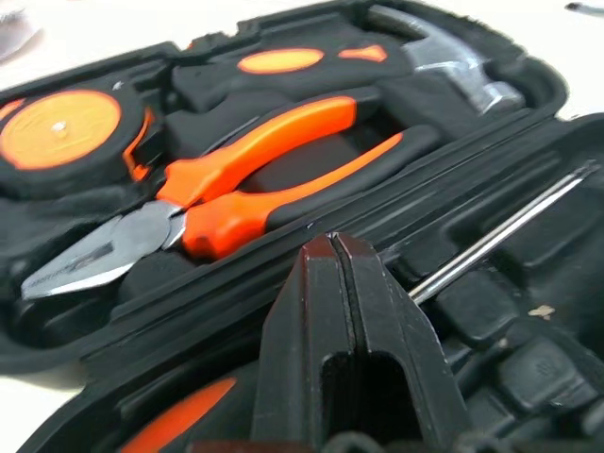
Determine whether the tape measure at column 61, row 127 or the spot at column 529, row 380 is closer to the camera. Answer in a sentence.
Answer:
The spot at column 529, row 380 is closest.
What is the Euclidean distance between the long screwdriver at column 491, row 241 and the spot at column 376, row 153? Answer in a sentence.
Answer:
My estimate is 4.8 centimeters.
Which one is more in the foreground, the long screwdriver at column 491, row 241 or the spot at column 25, row 14? Answer in a sentence.
Answer:
The nearer one is the long screwdriver at column 491, row 241.
What's the camera's distance to the spot at column 588, row 433? Tell me briefly.
Answer:
About 8.4 centimeters.
How far apart are the spot at column 588, row 433 and the tape measure at column 61, row 127 in real space, point to point? Tell me briefly.
Answer:
roughly 18.2 centimeters
